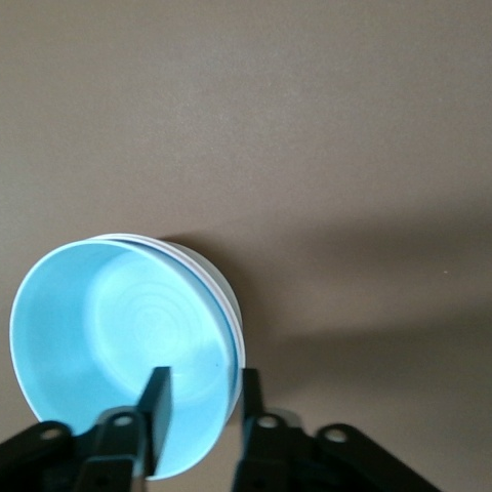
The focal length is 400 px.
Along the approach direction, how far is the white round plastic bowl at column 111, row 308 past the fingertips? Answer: 7.3 cm.
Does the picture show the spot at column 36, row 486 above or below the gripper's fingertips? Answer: Below.
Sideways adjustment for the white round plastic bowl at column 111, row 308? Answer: Left by 6.1 cm.
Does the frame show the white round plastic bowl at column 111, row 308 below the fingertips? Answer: No.
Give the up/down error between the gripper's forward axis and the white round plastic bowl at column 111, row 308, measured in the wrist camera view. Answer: Up by 1.6 cm.
